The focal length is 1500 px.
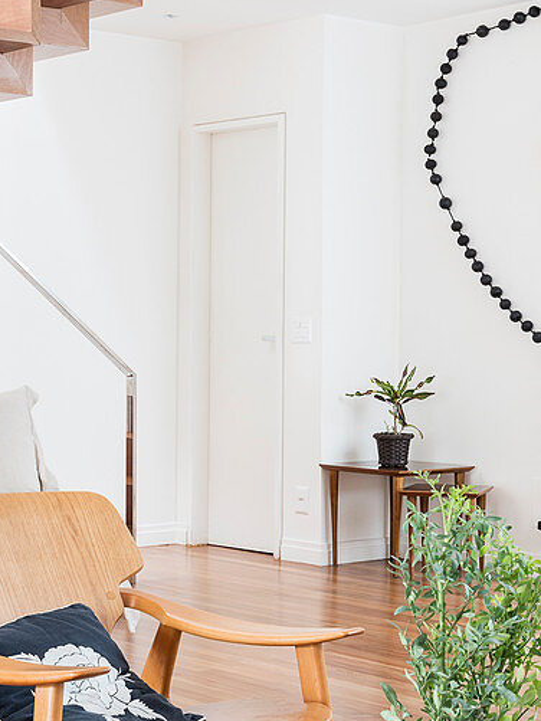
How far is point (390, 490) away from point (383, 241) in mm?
1221

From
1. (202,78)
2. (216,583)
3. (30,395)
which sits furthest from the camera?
(202,78)

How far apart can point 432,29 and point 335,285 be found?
1319 mm

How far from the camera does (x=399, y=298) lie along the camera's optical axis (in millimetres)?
7478

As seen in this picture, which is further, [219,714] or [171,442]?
[171,442]

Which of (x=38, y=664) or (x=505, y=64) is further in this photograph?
(x=505, y=64)

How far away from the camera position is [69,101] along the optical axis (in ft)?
23.9

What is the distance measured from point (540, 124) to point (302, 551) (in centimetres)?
226

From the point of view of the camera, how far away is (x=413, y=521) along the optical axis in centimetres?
167

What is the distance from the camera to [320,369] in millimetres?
7115

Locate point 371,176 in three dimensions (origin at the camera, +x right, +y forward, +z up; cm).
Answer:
(49, 731, 89)

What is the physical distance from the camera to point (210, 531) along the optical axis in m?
7.72

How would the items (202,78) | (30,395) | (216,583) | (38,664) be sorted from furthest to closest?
(202,78), (216,583), (30,395), (38,664)

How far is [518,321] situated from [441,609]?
5474 mm

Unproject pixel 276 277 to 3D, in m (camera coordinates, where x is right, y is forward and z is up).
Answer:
(0.03, 7.34, 0.41)

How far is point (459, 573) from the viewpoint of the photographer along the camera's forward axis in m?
1.58

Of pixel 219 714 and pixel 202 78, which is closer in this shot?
pixel 219 714

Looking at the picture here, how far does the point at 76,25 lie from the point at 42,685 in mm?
3543

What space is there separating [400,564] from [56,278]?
5835 mm

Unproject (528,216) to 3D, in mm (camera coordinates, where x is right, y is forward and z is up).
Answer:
(1153, 6852, 646)

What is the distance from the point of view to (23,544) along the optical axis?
324 cm

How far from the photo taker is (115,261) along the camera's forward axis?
751cm

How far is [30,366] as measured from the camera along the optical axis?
660 cm
